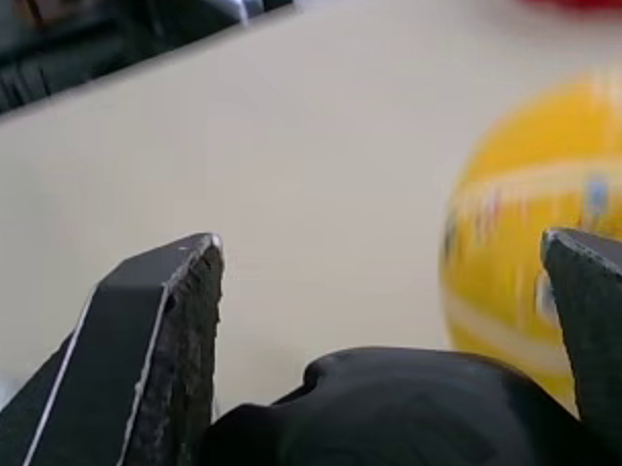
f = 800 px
The range from the camera to the surface at (471, 452) is 0.070 meters.
The distance from the camera to the surface at (608, 417) is 0.081 meters.
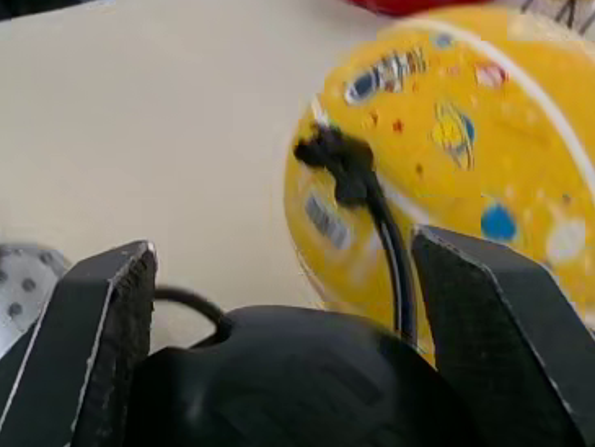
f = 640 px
The range from the camera to the surface at (533, 85) is 0.254 meters.
The distance from the camera to the surface at (219, 434) is 0.066 meters.
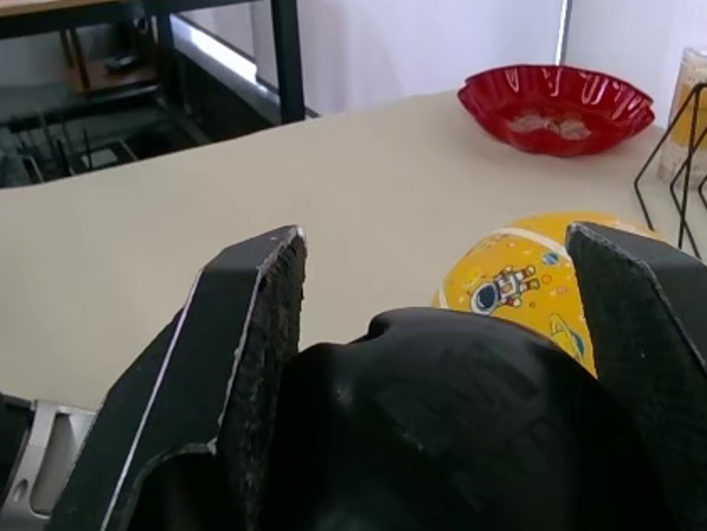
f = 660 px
The range from the camera to the black handle at (457, 464) is 0.065 meters.
The distance from the camera to the surface at (613, 336) is 0.083 meters.
